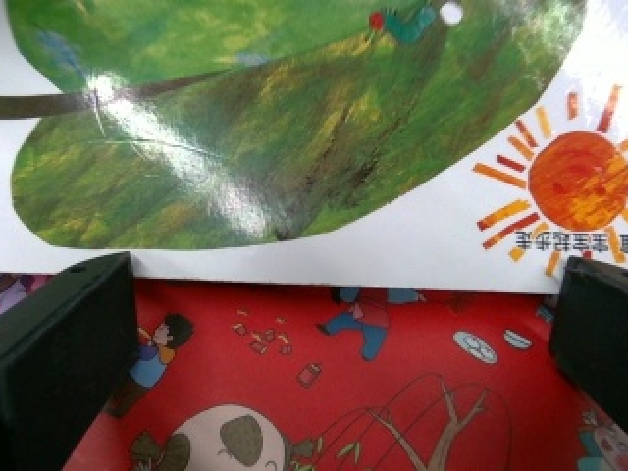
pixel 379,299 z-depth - 101 millimeters.
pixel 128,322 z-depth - 77 millimeters.
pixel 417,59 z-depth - 96 millimeters.
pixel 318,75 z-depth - 96 millimeters.
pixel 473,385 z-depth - 92 millimeters.
